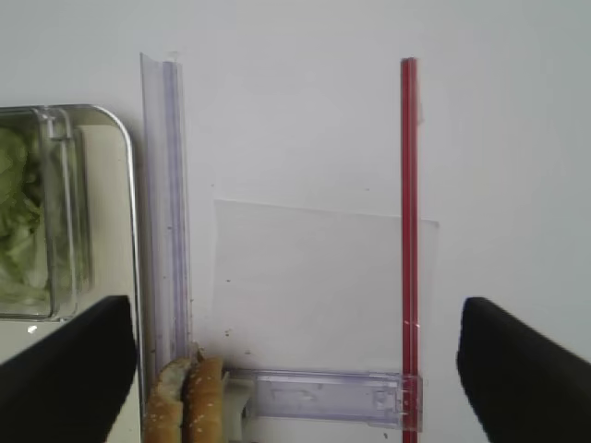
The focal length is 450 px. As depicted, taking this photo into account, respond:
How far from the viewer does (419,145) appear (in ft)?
1.00

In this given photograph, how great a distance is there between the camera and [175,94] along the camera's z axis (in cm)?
31.8

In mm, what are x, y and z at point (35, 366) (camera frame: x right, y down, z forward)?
(-48, 29, 82)

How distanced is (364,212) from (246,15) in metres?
0.16

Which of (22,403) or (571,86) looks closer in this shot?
(22,403)

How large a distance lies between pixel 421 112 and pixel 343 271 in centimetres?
12.1

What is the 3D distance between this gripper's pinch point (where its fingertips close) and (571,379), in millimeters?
63

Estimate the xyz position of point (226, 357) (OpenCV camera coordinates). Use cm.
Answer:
(-5.2, 10.9, 32.9)

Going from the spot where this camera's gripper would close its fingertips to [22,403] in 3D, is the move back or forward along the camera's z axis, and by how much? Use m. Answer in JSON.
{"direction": "back", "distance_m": 0.045}

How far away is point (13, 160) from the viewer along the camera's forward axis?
28.5 cm

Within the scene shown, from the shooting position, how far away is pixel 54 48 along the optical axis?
32.3 cm

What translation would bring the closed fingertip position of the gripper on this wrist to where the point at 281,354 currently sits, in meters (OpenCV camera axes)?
(-0.012, 0.073, 0.205)

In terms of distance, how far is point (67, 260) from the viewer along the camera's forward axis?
0.985ft

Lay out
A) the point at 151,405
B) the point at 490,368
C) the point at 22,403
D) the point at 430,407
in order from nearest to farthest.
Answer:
the point at 22,403, the point at 490,368, the point at 151,405, the point at 430,407

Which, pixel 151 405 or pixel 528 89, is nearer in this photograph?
pixel 151 405

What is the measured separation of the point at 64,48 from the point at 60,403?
1.001 ft

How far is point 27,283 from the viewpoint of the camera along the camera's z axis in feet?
0.98

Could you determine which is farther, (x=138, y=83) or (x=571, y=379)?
(x=138, y=83)

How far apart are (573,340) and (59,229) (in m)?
0.35

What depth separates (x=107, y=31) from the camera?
12.55 inches

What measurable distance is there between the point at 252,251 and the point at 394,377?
13.3cm

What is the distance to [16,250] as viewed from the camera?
0.977 feet

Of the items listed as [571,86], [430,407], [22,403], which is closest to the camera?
[22,403]

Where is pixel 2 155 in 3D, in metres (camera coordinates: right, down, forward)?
(-0.181, -0.032, 0.278)

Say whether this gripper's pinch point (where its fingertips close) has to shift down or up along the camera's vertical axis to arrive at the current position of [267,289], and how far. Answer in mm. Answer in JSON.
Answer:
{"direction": "down", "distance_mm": 26}

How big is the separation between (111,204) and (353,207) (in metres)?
0.17

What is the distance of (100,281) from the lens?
33.3 centimetres
